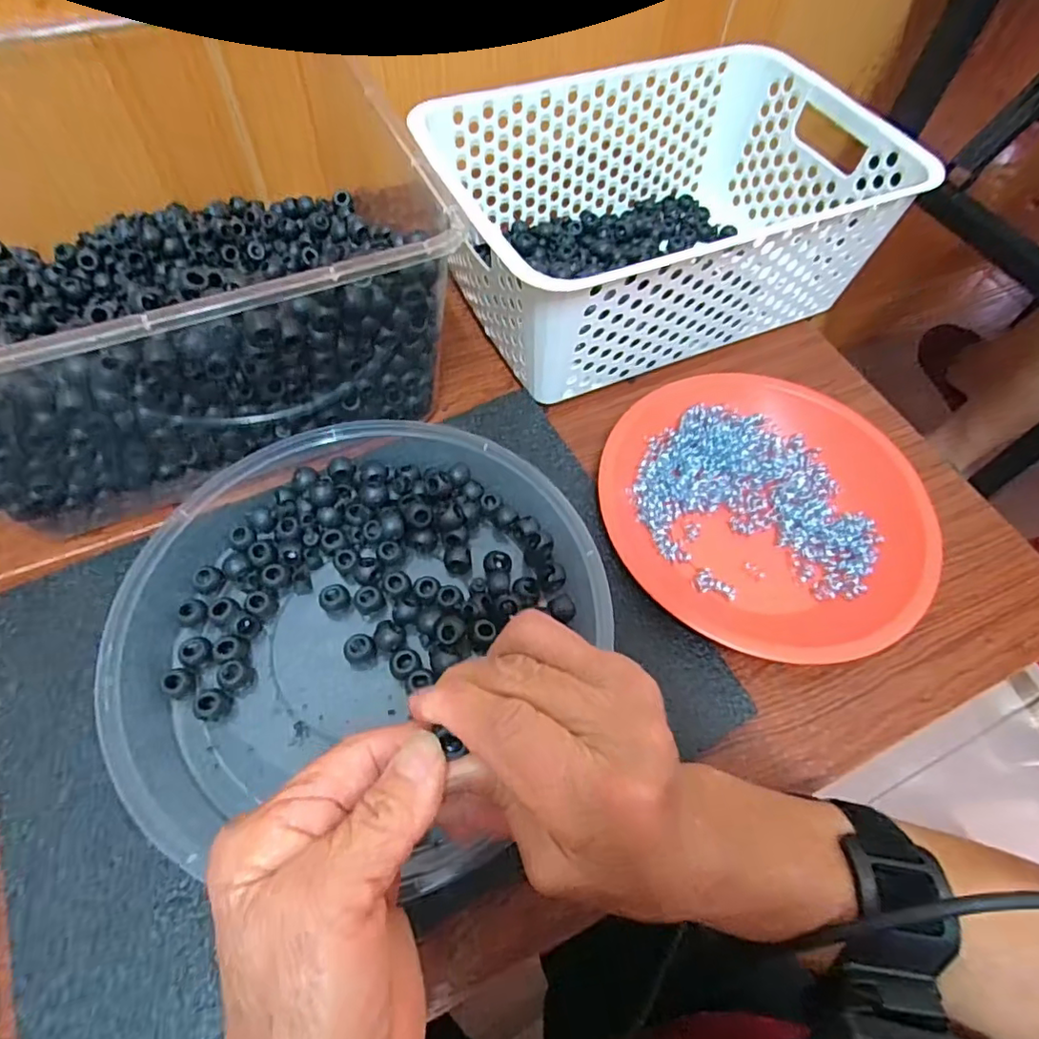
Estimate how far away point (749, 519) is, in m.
0.345
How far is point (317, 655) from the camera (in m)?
0.276
